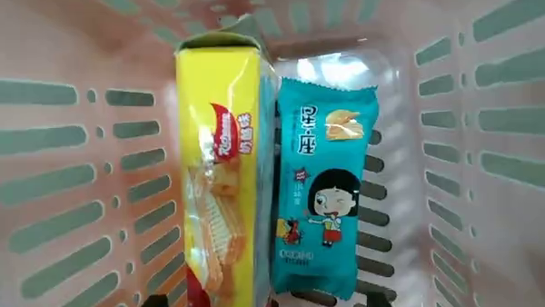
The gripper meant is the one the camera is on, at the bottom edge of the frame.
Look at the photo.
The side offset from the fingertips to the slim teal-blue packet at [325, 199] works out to 0.028 m right.
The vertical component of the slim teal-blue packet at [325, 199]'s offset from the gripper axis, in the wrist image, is 0.036 m up.
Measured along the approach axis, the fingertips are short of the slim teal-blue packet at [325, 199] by 0.044 m.
